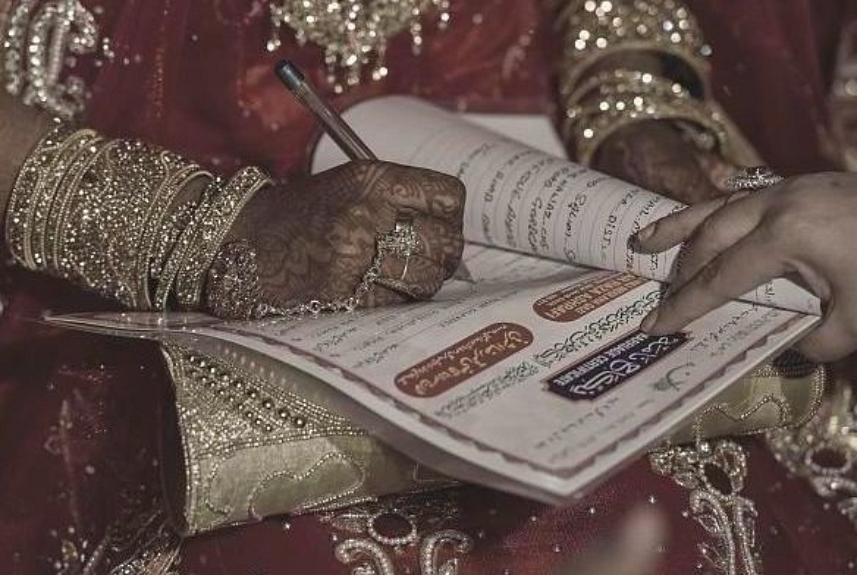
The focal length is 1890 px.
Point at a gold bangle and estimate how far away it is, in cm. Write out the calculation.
Position in the image: (636, 107)
Endpoints: (567, 110), (724, 116)
Span in pixels = sqrt((724 - 567)**2 + (116 - 110)**2) = 157 px
Actual span ~ 7.5 cm
Distance = focal length * actual span / span in pixels = 1890 * 7.5 / 157 = 90.3 cm
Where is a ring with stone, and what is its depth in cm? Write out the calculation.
Position in the image: (399, 242)
Endpoints: (399, 279), (402, 217)
Span in pixels = sqrt((402 - 399)**2 + (279 - 217)**2) = 62 px
Actual span ~ 2.4 cm
Distance = focal length * actual span / span in pixels = 1890 * 2.4 / 62 = 73.2 cm
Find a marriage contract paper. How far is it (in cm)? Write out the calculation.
Position in the image: (511, 327)
Endpoints: (59, 321), (810, 327)
Span in pixels = sqrt((810 - 59)**2 + (327 - 321)**2) = 751 px
Actual span ~ 27.2 cm
Distance = focal length * actual span / span in pixels = 1890 * 27.2 / 751 = 68.5 cm
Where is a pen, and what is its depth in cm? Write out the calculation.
Position in the image: (336, 125)
Endpoints: (278, 63), (471, 280)
Span in pixels = sqrt((471 - 278)**2 + (280 - 63)**2) = 290 px
Actual span ~ 11.7 cm
Distance = focal length * actual span / span in pixels = 1890 * 11.7 / 290 = 76.3 cm
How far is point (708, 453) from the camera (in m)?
0.769
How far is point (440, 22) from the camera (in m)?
0.921
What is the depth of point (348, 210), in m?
0.728
